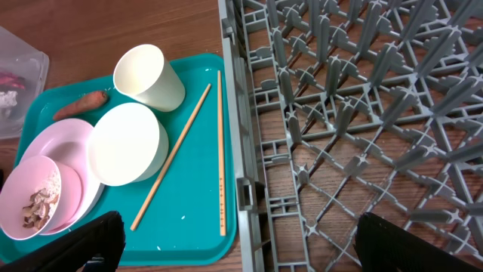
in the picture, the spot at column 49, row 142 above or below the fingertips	Above.
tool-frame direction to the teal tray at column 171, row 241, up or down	Down.
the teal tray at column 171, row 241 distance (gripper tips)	27.3 cm.
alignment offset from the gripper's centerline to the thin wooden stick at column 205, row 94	Left 5.4 cm and down 2.9 cm.
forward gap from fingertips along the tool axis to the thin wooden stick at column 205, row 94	29.8 cm.
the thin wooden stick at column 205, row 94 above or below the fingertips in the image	Above.
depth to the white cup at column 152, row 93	32.9 cm.
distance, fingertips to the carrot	41.4 cm.
